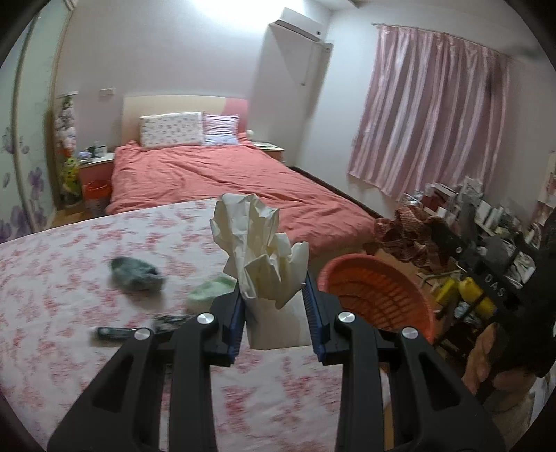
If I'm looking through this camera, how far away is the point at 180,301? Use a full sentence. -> Along the camera's viewing axis, the point at 180,301 is 0.27 metres out.
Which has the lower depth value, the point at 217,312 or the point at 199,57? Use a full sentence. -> Comparing the point at 217,312 with the point at 199,57, the nearer to the camera is the point at 217,312.
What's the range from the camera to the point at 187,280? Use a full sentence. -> The distance from the camera to the point at 187,280 comes out to 0.31 metres.
